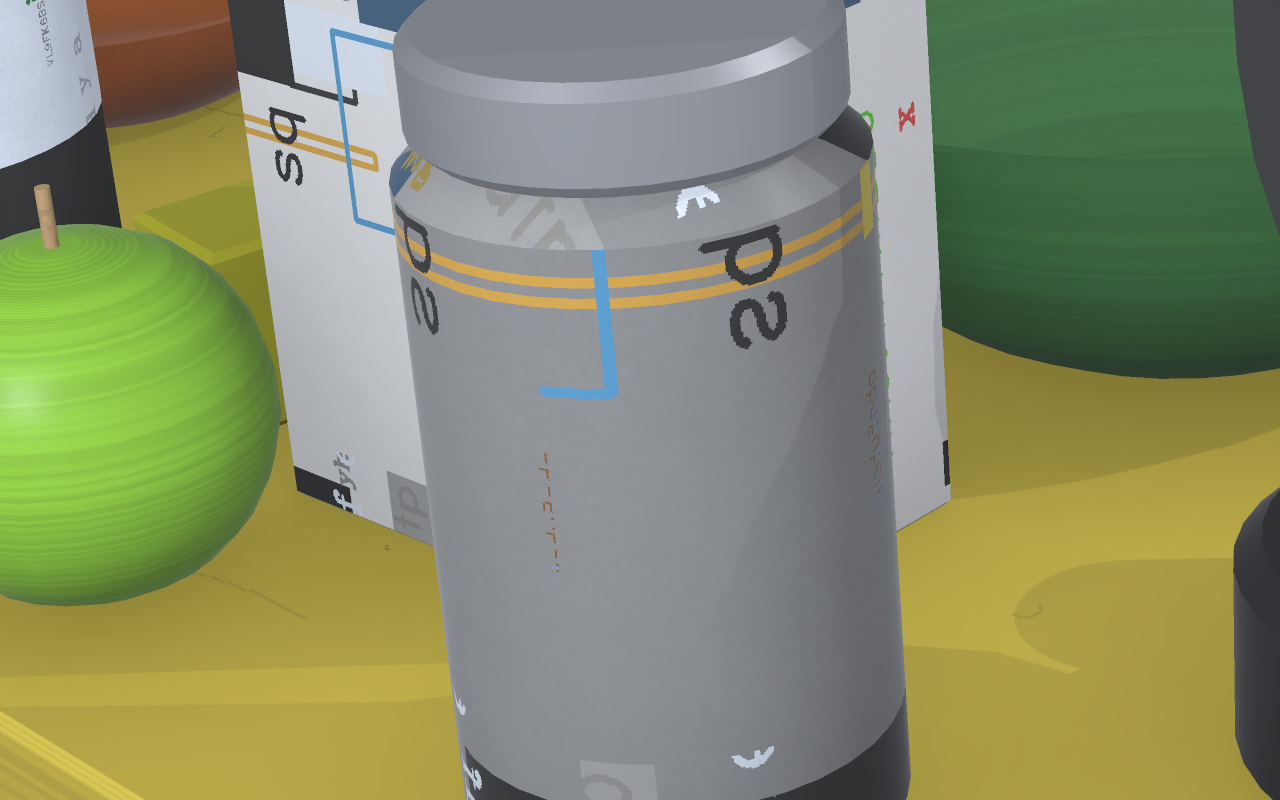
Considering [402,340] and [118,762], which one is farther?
[402,340]

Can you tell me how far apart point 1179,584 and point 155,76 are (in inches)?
11.64

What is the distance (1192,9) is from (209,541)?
25.3cm

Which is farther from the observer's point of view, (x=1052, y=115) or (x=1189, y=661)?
(x=1052, y=115)

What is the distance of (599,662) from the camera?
43.9cm

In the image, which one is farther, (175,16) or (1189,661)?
(175,16)

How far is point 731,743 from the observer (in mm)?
444

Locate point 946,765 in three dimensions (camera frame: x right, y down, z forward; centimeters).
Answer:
(4.4, 5.3, 49.2)

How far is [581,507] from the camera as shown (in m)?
0.430

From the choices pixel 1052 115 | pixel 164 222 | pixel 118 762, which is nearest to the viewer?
pixel 118 762

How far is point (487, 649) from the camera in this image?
450mm

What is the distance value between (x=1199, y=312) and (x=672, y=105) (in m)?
0.174

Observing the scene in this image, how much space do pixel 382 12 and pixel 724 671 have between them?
0.450 ft

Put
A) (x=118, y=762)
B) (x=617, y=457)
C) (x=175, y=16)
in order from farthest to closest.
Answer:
(x=175, y=16), (x=118, y=762), (x=617, y=457)

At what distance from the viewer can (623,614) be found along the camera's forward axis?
0.435 m

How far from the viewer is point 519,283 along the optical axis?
419 millimetres

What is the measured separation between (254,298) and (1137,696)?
0.184 meters

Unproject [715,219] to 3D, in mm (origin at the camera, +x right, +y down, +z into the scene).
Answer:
(9, -22, 416)

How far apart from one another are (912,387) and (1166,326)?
4.6 centimetres

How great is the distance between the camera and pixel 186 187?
2.398 feet

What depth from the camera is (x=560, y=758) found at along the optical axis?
0.449m

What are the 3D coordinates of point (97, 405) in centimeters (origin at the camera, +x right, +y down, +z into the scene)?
(-8.4, 0.1, 52.5)

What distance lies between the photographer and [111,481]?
527 mm
